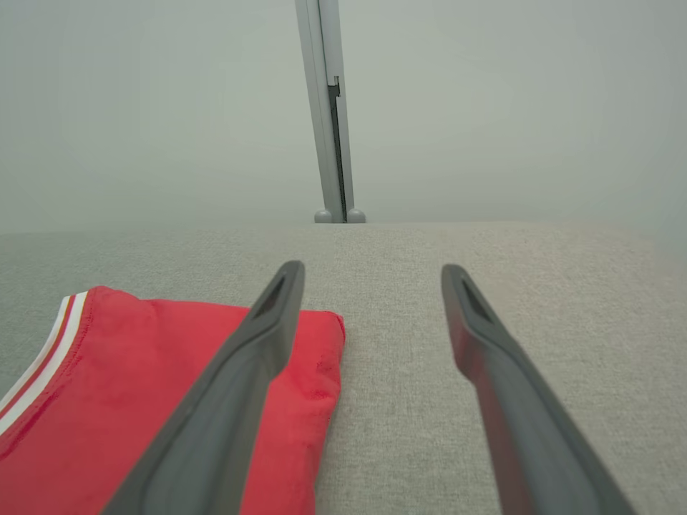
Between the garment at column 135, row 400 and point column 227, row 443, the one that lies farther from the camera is the garment at column 135, row 400.
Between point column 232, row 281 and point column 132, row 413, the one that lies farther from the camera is point column 232, row 281.
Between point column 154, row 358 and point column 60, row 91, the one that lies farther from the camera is point column 60, row 91.
